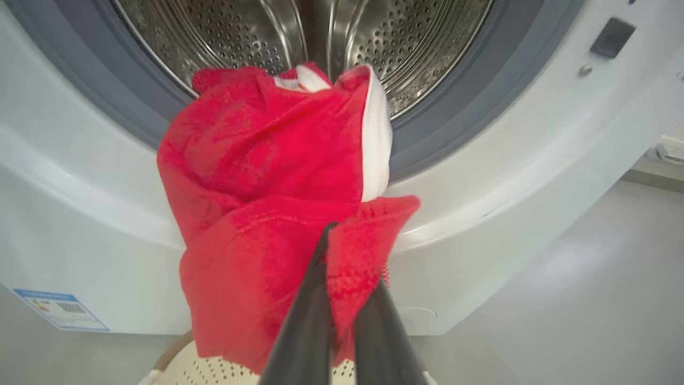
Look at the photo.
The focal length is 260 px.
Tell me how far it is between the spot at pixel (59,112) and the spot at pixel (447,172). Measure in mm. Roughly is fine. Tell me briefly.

About 337 millimetres.

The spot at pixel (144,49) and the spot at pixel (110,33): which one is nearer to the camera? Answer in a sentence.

The spot at pixel (110,33) is closest.

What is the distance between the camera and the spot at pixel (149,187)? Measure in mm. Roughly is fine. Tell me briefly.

251 millimetres from the camera.

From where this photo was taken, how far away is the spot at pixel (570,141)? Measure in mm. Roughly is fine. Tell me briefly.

213 millimetres, roughly.

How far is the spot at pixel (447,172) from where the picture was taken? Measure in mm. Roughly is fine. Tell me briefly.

Depth: 246 millimetres.

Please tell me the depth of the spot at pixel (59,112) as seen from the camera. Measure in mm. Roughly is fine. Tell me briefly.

Maybe 203 millimetres.

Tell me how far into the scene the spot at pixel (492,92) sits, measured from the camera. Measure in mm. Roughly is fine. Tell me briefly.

Estimated at 205 millimetres.

